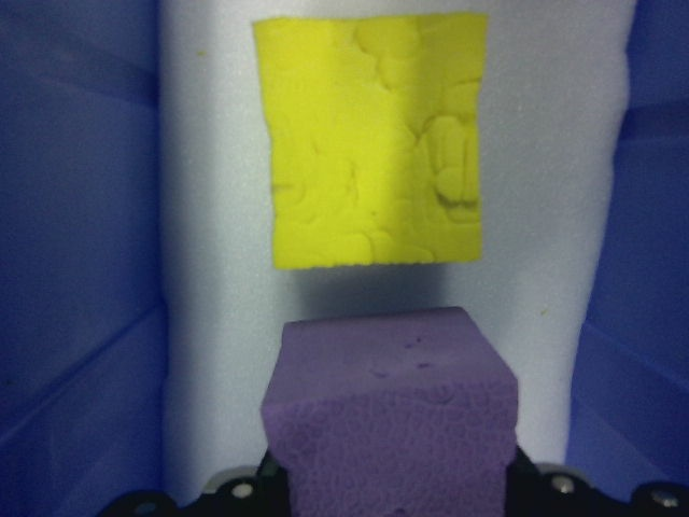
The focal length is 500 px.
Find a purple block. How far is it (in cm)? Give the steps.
Location: (389, 411)
Edges: (262, 412), (516, 412)
Apparent size = 516 − 262 = 254 px
True size ≈ 5.7 cm
Depth = focal length × true size ÷ apparent size = 500 × 5.7 ÷ 254 = 11.2 cm
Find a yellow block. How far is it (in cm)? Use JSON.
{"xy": [371, 99], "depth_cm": 12.4}
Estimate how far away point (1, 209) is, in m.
0.11
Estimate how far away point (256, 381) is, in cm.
20.4
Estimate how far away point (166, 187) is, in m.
0.19
